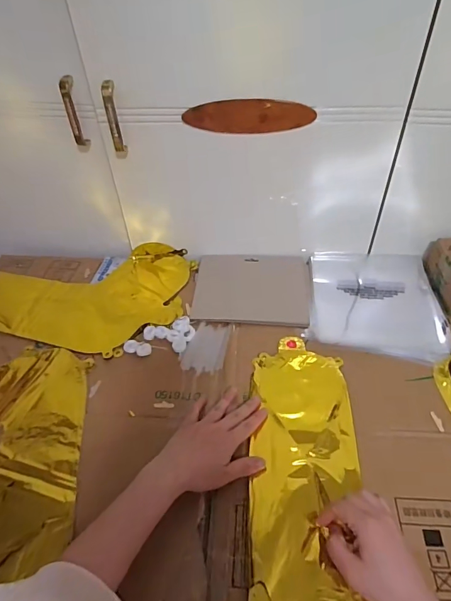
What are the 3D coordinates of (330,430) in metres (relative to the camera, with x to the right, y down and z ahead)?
(0.136, 0.166, 0.509)

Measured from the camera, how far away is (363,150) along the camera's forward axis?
2.060 ft

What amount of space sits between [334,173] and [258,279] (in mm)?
234

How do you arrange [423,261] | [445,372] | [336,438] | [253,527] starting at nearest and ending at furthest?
[253,527]
[336,438]
[445,372]
[423,261]

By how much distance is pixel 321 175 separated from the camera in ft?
2.211

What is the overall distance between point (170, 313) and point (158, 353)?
80 mm

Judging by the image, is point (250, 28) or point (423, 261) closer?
point (250, 28)

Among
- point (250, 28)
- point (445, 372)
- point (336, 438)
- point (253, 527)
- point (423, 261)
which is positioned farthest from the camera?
point (423, 261)

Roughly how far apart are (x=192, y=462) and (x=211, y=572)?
107 millimetres

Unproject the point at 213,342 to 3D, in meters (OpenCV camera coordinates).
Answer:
(-0.018, 0.063, 0.614)

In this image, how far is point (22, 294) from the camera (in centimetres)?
71.3

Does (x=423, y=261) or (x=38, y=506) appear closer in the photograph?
(x=38, y=506)

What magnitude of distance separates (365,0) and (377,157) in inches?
9.23

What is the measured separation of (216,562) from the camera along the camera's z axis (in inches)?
16.97

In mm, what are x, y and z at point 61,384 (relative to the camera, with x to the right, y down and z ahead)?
(-234, 118, 575)

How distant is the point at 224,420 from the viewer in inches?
20.21

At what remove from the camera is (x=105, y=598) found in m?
0.343

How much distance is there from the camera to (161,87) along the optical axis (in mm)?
654

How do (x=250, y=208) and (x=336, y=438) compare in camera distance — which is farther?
(x=250, y=208)

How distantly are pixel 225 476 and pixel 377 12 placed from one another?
69.1cm

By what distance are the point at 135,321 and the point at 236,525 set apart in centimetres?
33.6

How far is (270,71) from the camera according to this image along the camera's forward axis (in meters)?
0.660

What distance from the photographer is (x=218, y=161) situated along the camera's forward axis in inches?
25.86
